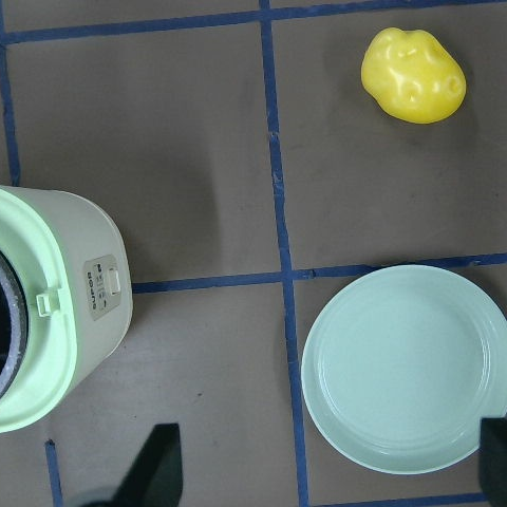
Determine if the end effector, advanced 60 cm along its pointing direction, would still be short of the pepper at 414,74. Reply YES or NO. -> NO
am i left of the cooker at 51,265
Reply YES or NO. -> NO
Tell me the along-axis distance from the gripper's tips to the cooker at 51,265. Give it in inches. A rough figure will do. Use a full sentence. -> The approach depth from the fingertips to the cooker at 51,265 is about 6 in.
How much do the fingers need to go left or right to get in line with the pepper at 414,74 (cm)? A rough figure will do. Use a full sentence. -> Lining my fingers up with the pepper at 414,74 takes a sideways move of 9 cm to the right.
